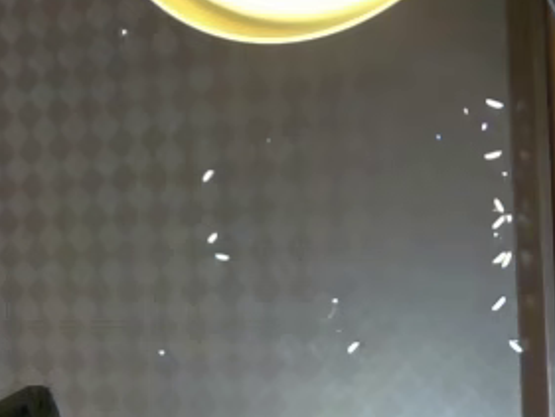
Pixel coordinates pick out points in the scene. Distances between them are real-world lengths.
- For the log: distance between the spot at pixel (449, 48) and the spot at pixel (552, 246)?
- 8.8 cm
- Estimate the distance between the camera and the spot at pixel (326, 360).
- 27.6 cm
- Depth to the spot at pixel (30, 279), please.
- 33.9 cm
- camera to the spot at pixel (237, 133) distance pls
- 29.0 cm
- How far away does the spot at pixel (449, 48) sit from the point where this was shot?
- 25.1 cm
